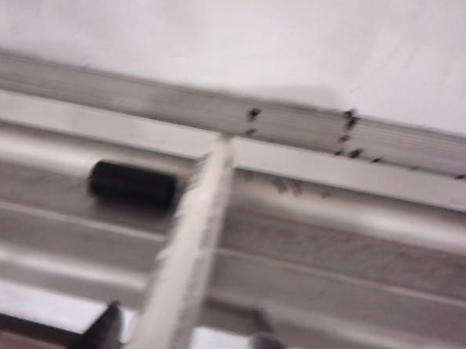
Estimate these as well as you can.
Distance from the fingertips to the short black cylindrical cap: 6.0 centimetres.
